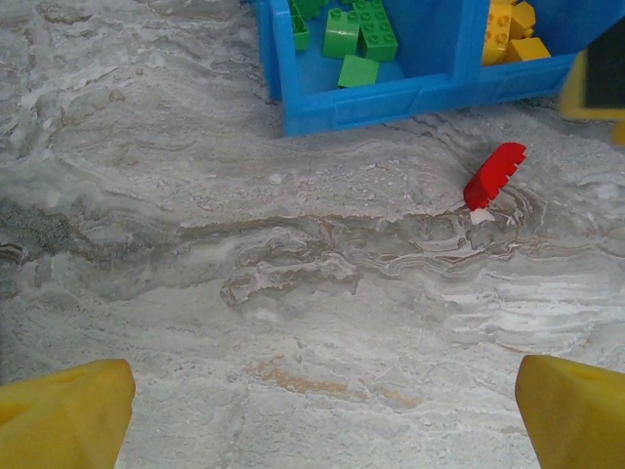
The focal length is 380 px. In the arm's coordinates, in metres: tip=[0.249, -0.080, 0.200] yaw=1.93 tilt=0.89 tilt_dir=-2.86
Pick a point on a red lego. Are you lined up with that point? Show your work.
Red lego: pixel (493, 176)
Going straight down, the gripper lands at: (297, 401)
Gap right in the image ≈ 0.154 m
Gap up in the image ≈ 0.169 m
Image right, in the arm's axes = (cos(yaw), sin(yaw)) = (cos(1.93), sin(1.93)) = (-0.352, 0.936)
Image up, in the arm's axes = (-sin(yaw), cos(yaw)) = (-0.936, -0.352)
Move = gap right × image right + gap up × image up = 0.154 × (-0.352, 0.936) + 0.169 × (-0.936, -0.352) = (-0.212, 0.085) m
Goal = tip + move = (0.249, -0.080) + (-0.212, 0.085) = (0.037, 0.005) m
Length of the move = √((-0.212)² + 0.085²) = 0.228 m
Lined up (within 0.02 m)? 0.228 ≥ 0.02, so no
